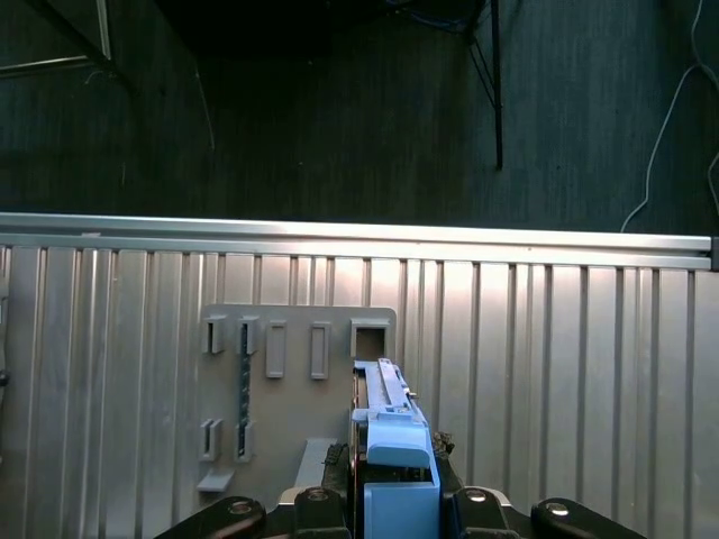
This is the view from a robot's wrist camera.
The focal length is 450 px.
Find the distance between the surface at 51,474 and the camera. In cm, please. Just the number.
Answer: 47.8
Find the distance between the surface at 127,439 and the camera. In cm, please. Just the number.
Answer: 47.9
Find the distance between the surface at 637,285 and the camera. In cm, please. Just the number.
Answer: 48.2
